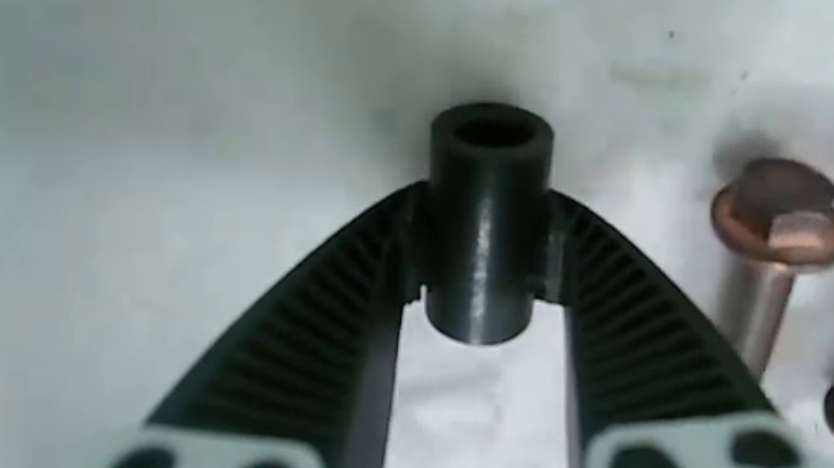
The black sleeve width? 26 mm
How long is the black sleeve from one end to the other? 42 mm
Guess how far the black sleeve is from the lens. 120 mm
